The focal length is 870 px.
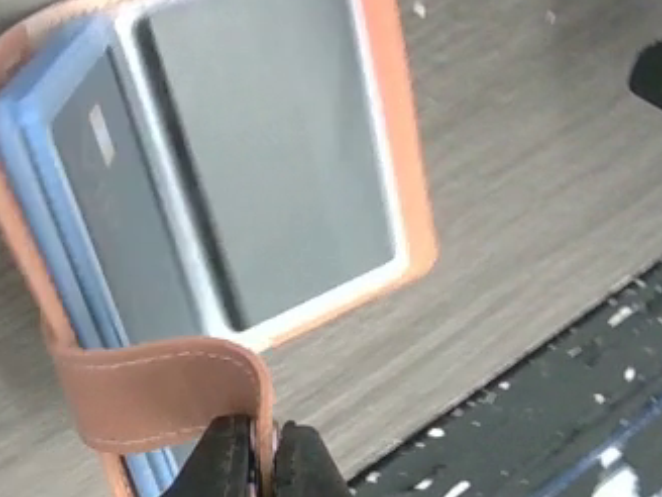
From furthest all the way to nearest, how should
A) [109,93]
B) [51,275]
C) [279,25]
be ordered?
[279,25] → [109,93] → [51,275]

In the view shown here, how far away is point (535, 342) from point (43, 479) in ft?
0.58

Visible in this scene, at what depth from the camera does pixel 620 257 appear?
0.32 meters

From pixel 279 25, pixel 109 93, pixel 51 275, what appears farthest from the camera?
pixel 279 25

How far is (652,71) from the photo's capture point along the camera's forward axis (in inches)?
9.94

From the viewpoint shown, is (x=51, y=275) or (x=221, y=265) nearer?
(x=51, y=275)

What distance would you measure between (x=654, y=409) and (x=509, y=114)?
157mm

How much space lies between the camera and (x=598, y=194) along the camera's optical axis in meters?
0.31

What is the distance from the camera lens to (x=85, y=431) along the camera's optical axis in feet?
0.51

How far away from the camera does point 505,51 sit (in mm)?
266

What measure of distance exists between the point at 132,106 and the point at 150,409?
85 mm

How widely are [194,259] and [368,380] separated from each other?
0.08 metres

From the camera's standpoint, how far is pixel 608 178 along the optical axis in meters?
0.31

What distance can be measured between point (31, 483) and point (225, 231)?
0.08 meters

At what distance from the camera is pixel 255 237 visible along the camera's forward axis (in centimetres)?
23.5

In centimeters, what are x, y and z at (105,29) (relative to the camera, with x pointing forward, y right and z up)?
(19.7, -5.1, 4.9)

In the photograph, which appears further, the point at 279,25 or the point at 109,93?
the point at 279,25

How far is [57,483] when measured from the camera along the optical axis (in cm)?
22.4

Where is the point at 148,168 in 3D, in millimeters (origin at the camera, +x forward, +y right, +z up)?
(213, -45, 19)

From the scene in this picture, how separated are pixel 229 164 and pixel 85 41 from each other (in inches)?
2.01

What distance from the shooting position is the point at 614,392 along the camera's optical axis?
346mm

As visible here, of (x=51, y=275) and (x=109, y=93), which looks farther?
(x=109, y=93)

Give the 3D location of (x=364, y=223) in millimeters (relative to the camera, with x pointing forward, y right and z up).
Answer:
(254, 9, 7)
